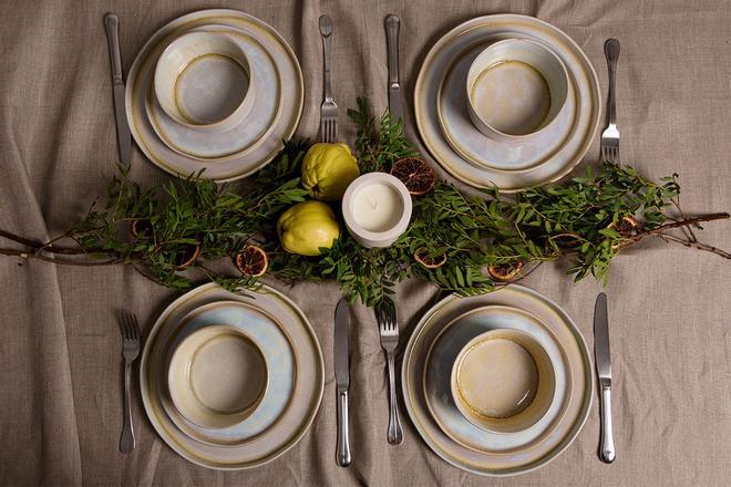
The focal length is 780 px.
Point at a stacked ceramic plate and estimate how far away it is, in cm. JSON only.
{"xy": [497, 380], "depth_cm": 108.0}
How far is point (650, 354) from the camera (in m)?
1.11
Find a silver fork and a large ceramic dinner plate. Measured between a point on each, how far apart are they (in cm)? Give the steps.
Silver fork: pixel (389, 349), depth ≈ 109.9 cm
Large ceramic dinner plate: pixel (497, 451), depth ≈ 108.3 cm
Difference in the image plane ≈ 20.5 cm
Depth difference = 109.9 - 108.3 = 1.6 cm
Distance = √(difference in the image plane² + depth difference²) = √(20.5² + 1.6²) = 20.6 cm
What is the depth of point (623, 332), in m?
1.12
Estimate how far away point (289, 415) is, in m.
1.09
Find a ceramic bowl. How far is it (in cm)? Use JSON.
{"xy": [503, 381], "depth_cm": 108.0}
